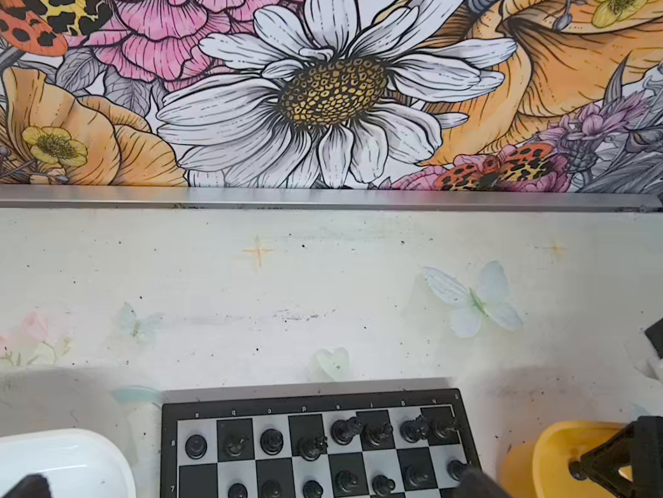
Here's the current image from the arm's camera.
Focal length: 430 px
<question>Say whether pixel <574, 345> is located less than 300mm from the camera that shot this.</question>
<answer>No</answer>
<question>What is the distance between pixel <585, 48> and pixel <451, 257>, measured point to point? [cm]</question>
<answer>22.7</answer>
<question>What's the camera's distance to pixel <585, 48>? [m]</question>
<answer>0.459</answer>
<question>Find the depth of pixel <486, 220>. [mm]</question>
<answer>590</answer>
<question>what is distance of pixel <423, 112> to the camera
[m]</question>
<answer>0.486</answer>
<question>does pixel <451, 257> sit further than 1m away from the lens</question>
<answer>No</answer>
